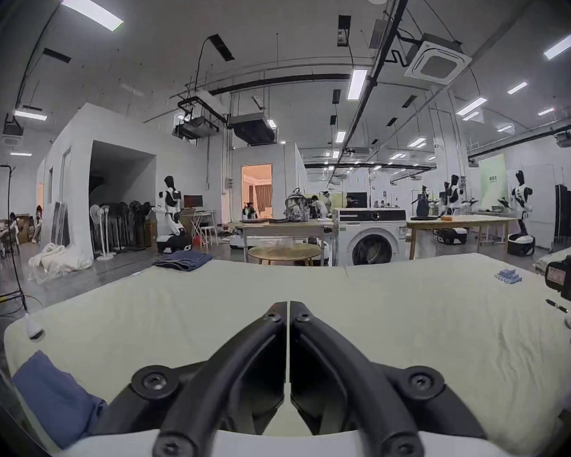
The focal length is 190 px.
<question>Need depth of point (192, 200) from the camera. Give it in cm. A rough figure will do. Spell it out.</question>
<answer>Five hundred twenty-two centimetres</answer>
<question>Estimate the real-world distance between point (233, 308) and point (322, 252). Give it in cm. A rough figure will do. Spell it out.</question>
<answer>One hundred thirty-six centimetres</answer>
<question>So how far away from us is point (322, 252) in this picture? Give it in cm. A rough figure will do. Spell it out.</question>
<answer>One hundred eighty-two centimetres</answer>
<question>Which is the more faraway one, point (233, 308) or point (143, 231)?</question>
<answer>Point (143, 231)</answer>
<question>Need depth of point (401, 276) from the camera. Give it in cm. A rough figure will do. Spell it out.</question>
<answer>Seventy-six centimetres</answer>
<question>How far away from the viewer does point (133, 176) sit? Give it in cm. A rough figure will do. Spell it out.</question>
<answer>Four hundred twenty-one centimetres</answer>
